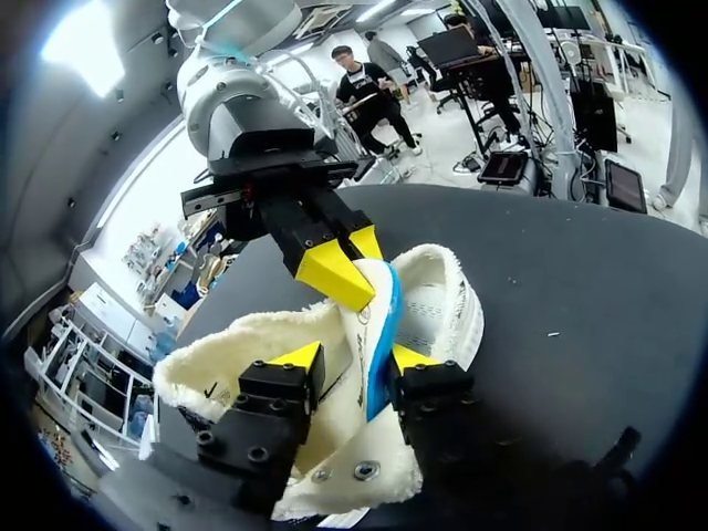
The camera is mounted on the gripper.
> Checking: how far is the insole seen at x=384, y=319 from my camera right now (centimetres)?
10.5
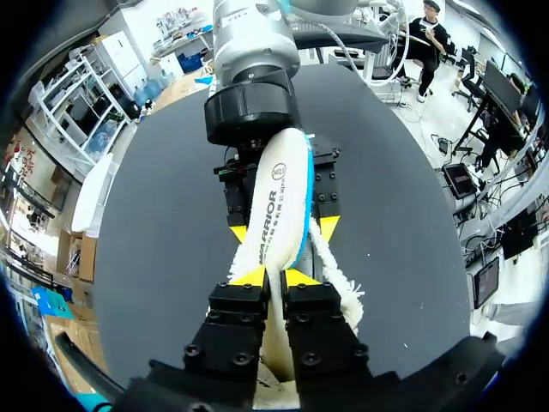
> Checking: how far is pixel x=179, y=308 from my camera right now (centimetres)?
18.5
